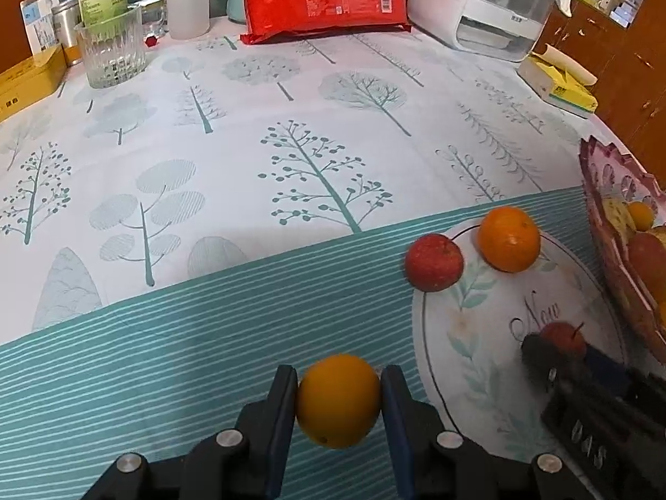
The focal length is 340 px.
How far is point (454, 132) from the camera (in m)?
0.291
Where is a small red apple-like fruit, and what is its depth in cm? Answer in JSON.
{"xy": [434, 259], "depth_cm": 17.5}
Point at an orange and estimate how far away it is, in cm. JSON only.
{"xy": [510, 242], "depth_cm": 18.9}
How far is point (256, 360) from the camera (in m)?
0.160
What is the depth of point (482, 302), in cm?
19.8
